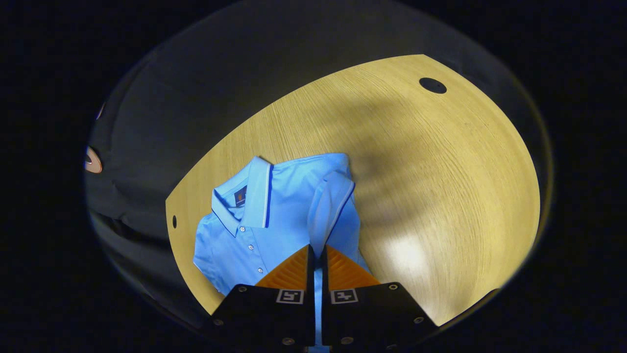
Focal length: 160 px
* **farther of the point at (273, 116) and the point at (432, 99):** the point at (273, 116)
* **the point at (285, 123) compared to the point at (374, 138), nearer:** the point at (374, 138)
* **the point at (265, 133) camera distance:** 26.1 centimeters
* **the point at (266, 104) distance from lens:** 27.5 centimeters
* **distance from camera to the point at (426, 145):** 15.7 centimeters
